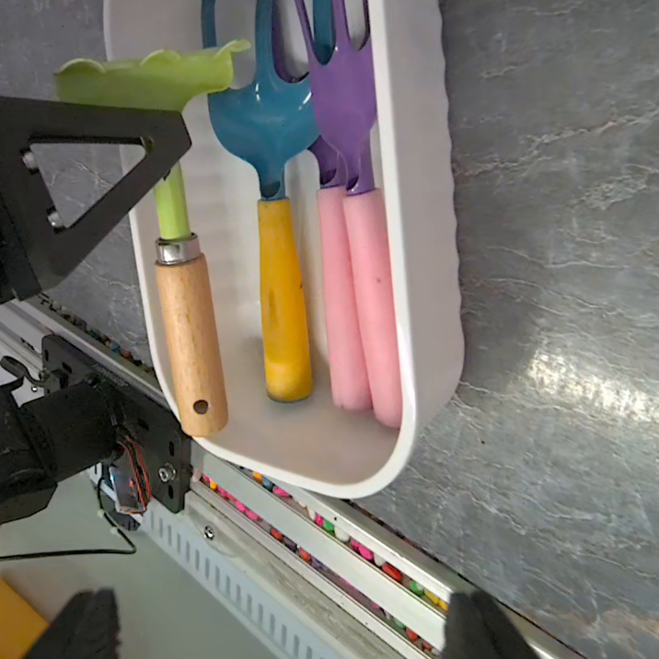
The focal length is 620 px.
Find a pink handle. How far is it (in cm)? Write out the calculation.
Position in the image: (364, 209)
Edges: (362, 193), (390, 426)
Size in the image = √((390 - 362)² + (426 - 193)²) = 235 px
True size ≈ 9.9 cm
Depth = focal length · true size / size in the image = 620 · 9.9 / 235 = 26.1 cm
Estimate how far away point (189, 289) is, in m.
0.261
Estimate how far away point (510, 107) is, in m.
0.246
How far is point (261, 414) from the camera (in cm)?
32.7
